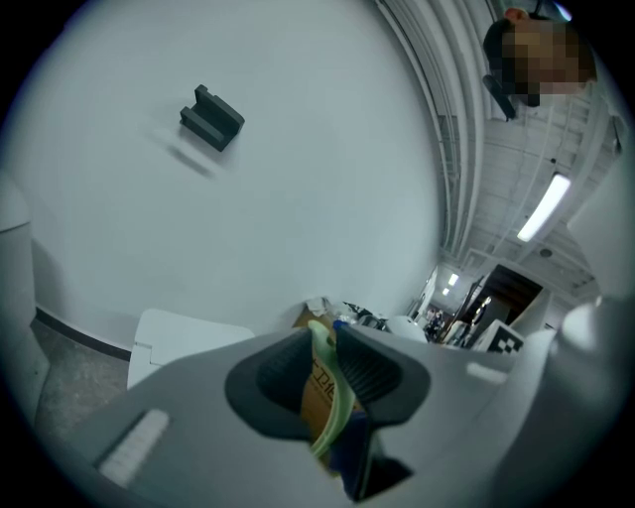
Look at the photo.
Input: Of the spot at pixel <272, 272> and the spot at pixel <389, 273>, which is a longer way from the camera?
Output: The spot at pixel <389, 273>.
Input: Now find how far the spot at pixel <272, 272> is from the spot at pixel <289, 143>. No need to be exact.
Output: Roughly 54 cm.
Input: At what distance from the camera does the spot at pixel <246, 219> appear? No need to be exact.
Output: Roughly 50 cm.
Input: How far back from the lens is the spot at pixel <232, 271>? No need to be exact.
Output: Roughly 54 cm.
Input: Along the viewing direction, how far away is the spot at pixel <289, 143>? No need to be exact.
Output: Roughly 48 cm.
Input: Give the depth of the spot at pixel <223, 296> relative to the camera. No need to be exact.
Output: Roughly 55 cm.
